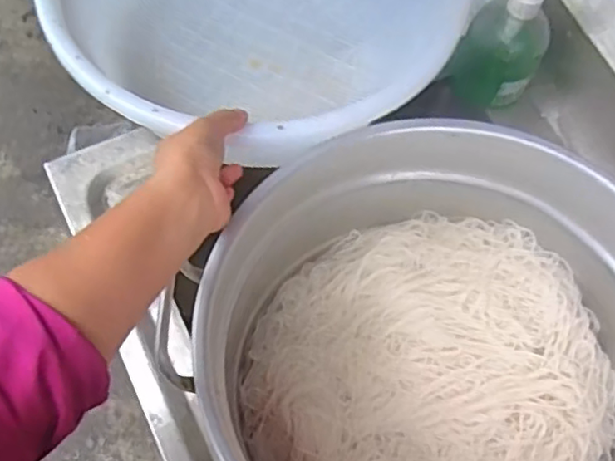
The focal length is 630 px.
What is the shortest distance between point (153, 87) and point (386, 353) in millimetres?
394

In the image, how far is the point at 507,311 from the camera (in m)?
0.665

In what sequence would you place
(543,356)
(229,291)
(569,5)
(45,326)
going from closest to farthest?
(45,326) → (229,291) → (543,356) → (569,5)

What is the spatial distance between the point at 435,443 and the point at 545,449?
4.25 inches

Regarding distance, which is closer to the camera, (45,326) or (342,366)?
(45,326)

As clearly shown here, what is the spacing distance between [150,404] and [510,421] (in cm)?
35.9

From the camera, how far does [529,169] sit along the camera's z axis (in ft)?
2.156

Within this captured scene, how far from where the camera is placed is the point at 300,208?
0.664m

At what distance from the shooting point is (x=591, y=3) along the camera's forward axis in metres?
0.707

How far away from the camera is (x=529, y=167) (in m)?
0.656

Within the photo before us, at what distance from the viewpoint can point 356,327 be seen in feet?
2.274

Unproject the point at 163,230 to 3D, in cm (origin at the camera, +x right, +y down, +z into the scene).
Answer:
(-9.6, 0.2, 41.5)

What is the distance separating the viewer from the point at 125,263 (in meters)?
0.387

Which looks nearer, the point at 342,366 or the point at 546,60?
the point at 342,366

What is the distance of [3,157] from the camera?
162.9cm

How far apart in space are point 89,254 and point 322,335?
0.373 meters

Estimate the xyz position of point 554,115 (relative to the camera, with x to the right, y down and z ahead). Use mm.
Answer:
(284, -127, 765)

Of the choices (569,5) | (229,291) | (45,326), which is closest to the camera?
(45,326)

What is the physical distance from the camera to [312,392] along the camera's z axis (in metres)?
0.669

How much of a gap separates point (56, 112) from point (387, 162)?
1.272 meters

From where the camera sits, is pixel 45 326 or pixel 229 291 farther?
pixel 229 291

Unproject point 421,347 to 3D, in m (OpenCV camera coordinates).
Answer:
(0.119, 0.126, 0.654)

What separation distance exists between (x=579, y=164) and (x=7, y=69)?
5.240 ft
